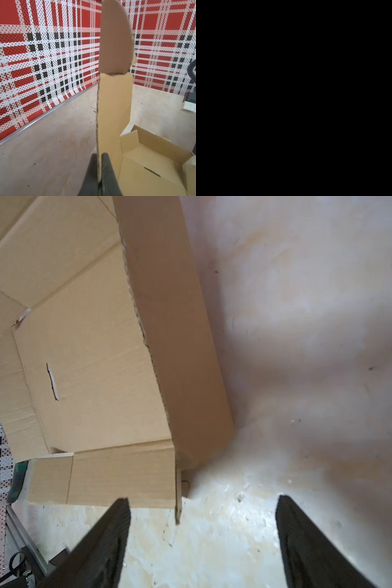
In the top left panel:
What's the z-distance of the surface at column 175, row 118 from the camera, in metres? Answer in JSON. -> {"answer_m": 0.449}
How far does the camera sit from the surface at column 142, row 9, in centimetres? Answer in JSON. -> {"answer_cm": 60.7}
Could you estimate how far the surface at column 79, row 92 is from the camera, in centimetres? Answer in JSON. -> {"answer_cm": 66.6}
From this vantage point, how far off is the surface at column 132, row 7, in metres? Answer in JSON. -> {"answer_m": 0.628}
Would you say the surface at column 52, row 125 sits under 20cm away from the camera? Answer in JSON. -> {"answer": false}
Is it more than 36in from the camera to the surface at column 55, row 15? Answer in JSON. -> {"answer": false}
